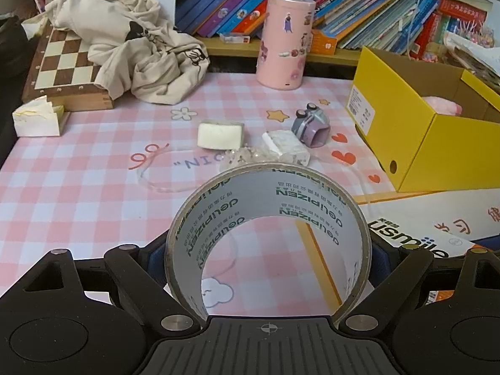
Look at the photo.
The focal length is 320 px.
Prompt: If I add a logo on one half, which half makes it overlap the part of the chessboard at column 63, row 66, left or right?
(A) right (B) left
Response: B

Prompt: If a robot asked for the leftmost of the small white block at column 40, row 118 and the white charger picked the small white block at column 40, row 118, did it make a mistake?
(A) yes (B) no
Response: B

